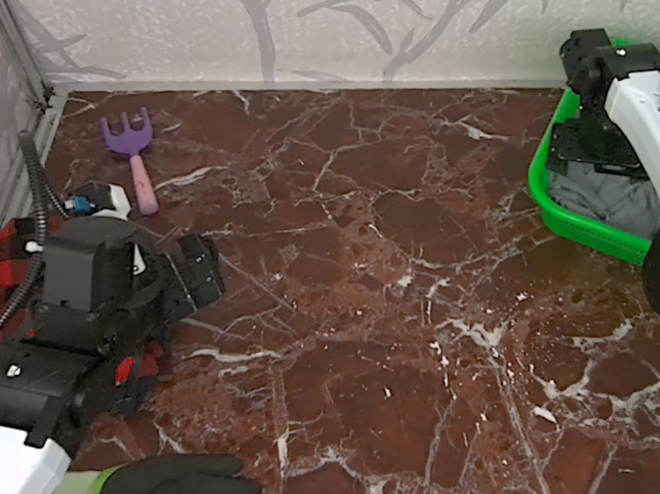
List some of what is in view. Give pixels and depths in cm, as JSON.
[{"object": "purple pink toy rake", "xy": [131, 138], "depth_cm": 117.0}]
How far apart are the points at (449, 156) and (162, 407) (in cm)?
55.1
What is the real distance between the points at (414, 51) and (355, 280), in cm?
42.7
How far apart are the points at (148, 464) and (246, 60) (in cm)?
65.6
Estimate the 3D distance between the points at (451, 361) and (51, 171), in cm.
67.3
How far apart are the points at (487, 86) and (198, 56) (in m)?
0.49
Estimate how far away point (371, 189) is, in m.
1.12
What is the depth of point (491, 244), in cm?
105.5
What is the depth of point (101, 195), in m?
0.68
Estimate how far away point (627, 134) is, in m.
0.80
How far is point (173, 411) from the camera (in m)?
0.90
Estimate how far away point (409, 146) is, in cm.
117.2
